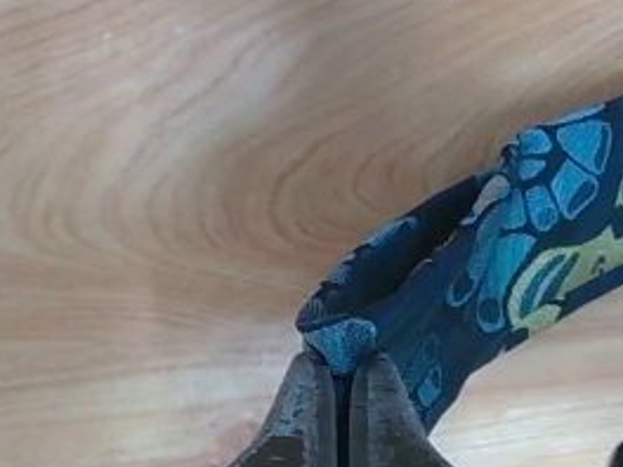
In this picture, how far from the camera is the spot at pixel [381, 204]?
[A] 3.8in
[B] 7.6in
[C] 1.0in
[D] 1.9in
B
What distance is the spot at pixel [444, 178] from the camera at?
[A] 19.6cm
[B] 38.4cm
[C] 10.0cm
A
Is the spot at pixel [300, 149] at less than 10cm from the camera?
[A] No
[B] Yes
A
